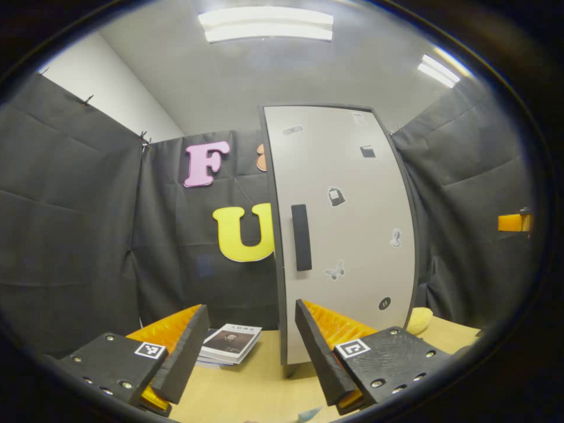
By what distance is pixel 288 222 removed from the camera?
42.3 centimetres

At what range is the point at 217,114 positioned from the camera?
2252mm

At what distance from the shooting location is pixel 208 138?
3.704ft

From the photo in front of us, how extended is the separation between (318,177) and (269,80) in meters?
2.17

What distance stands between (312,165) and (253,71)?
2.07 m

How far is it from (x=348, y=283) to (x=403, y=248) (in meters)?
0.19

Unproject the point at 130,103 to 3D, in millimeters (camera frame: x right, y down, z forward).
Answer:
(-1423, -1264, 1089)

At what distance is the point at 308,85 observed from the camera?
188.3 cm

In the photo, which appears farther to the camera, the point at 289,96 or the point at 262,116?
the point at 289,96

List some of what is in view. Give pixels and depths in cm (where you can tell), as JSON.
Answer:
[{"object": "tall grey cabinet", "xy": [345, 235], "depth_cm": 41.7}, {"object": "dark vertical handle", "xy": [301, 238], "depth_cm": 39.2}, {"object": "wooden table", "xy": [251, 387]}]

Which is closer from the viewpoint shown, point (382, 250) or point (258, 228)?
point (382, 250)

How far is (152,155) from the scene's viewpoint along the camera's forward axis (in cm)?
99.8

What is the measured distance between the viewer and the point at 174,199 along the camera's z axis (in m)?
0.95

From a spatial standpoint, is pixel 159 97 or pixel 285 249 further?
pixel 159 97

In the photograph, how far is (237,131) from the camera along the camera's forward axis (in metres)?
1.16

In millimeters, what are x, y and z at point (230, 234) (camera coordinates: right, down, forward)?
(-261, 133, 926)

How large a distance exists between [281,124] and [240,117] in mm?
2398

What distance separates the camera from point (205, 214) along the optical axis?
95.5cm
